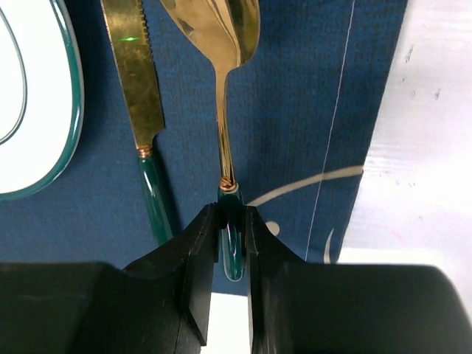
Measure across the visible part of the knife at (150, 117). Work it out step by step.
Actual size ~ 1.6 cm
Endpoints: (131, 122), (162, 115)
Size in pixels = sqrt((162 - 131)**2 + (122 - 115)**2) = 32 px
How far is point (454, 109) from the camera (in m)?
0.125
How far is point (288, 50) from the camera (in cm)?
12.2
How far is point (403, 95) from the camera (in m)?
0.125
